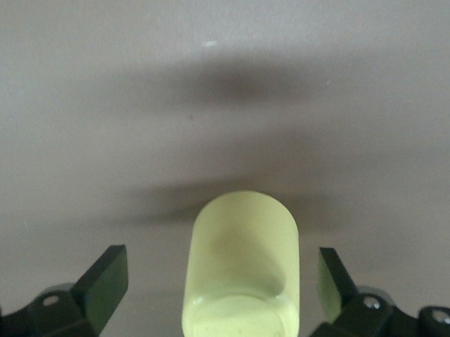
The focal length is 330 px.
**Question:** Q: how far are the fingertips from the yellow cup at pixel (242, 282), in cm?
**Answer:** 1.9 cm.

